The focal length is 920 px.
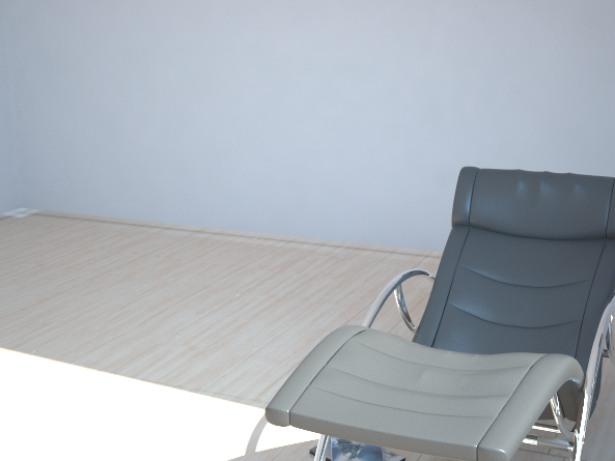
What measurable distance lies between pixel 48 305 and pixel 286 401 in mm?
3214

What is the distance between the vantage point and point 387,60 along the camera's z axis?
577 centimetres

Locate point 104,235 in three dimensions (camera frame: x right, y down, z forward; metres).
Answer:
(-1.45, 0.03, 6.68)

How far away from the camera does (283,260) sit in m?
5.96

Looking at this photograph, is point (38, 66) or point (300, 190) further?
point (38, 66)

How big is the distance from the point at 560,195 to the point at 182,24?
3518 mm

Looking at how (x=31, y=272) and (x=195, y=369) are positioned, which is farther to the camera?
(x=31, y=272)

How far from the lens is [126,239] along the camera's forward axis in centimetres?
655

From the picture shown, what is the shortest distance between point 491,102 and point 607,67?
721 millimetres

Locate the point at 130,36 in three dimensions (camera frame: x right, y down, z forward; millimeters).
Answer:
(-1263, -1386, 6578)

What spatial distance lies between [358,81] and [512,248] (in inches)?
97.5

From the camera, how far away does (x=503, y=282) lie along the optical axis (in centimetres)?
360

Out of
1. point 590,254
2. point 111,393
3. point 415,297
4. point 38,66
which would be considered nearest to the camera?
point 590,254

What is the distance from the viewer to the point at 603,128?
5.29 metres

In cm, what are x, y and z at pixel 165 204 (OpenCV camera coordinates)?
(-104, -19, 679)

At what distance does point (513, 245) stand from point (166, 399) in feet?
5.29

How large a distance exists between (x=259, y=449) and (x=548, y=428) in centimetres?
122

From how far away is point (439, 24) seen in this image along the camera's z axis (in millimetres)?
5566

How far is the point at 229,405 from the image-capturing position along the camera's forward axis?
12.9 ft

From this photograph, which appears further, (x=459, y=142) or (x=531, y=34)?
(x=459, y=142)

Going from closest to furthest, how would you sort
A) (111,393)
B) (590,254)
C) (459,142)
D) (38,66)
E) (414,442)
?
(414,442), (590,254), (111,393), (459,142), (38,66)

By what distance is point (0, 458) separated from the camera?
357cm

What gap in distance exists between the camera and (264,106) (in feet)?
20.5
